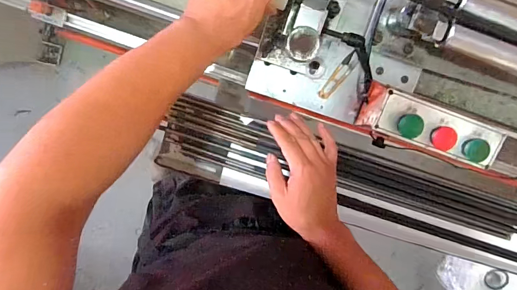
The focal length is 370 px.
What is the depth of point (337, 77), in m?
0.66
